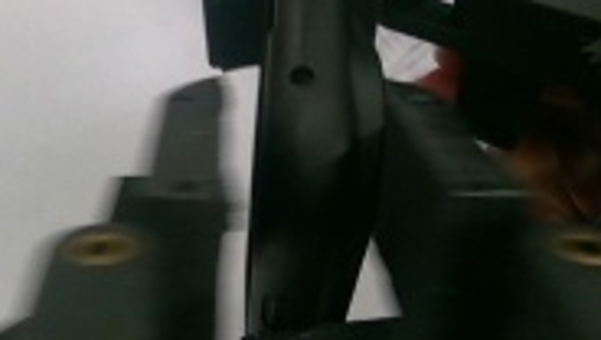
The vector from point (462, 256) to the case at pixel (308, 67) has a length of 31 mm.
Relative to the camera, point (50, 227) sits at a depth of 254 mm.
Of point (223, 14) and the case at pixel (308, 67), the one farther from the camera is point (223, 14).
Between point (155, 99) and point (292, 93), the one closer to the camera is point (292, 93).
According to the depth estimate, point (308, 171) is 88 mm from the camera.
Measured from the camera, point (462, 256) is 80 mm away.
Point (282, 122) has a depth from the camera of 89 mm.
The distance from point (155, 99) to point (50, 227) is 78 mm.
